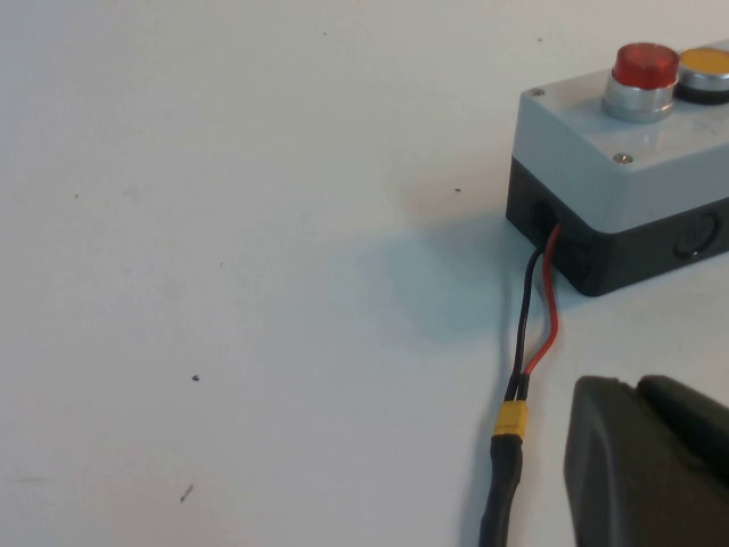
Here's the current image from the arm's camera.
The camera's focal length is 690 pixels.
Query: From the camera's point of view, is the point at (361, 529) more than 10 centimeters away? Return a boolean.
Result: true
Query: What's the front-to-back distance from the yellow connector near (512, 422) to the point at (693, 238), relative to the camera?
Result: approximately 5.4 centimeters
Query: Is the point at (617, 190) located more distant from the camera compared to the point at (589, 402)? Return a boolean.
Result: true
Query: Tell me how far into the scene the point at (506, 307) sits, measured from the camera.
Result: approximately 30.7 centimeters
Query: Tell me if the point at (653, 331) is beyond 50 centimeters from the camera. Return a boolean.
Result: false
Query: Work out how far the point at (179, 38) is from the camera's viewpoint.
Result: approximately 54.4 centimeters
